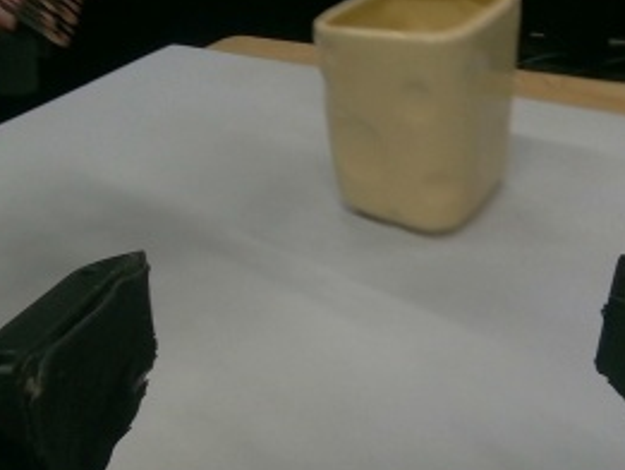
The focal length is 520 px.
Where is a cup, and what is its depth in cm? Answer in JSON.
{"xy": [420, 101], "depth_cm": 23.5}
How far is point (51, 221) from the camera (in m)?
0.361
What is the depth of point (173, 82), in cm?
53.6
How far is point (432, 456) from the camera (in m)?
0.192
